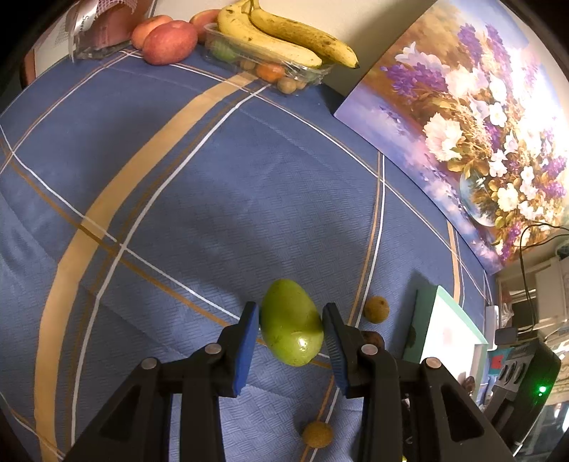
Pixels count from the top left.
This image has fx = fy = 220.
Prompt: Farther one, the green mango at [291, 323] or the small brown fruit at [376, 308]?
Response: the small brown fruit

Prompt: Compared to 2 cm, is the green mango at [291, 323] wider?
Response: yes

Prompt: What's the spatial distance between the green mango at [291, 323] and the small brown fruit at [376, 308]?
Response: about 0.105 m

